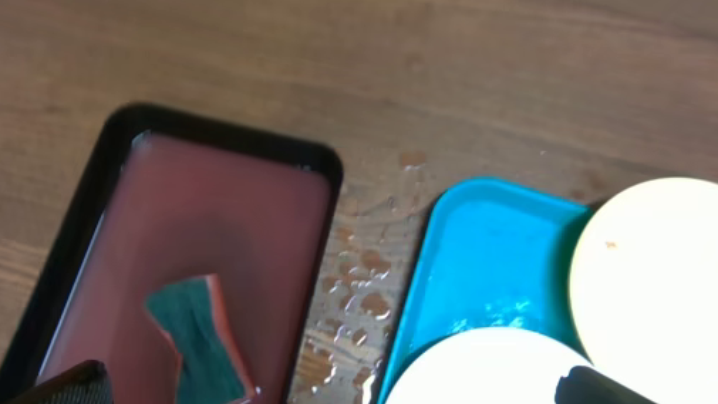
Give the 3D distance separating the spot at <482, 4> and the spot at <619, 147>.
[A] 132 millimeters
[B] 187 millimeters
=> [B]
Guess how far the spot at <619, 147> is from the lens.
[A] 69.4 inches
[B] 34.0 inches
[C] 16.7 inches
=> [C]
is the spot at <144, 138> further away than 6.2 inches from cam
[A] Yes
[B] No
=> [A]
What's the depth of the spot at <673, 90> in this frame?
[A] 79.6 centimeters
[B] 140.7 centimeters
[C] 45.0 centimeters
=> [C]
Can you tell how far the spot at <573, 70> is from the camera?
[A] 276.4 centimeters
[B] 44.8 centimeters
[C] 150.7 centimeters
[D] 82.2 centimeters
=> [B]
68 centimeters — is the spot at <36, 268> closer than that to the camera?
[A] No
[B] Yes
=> [B]
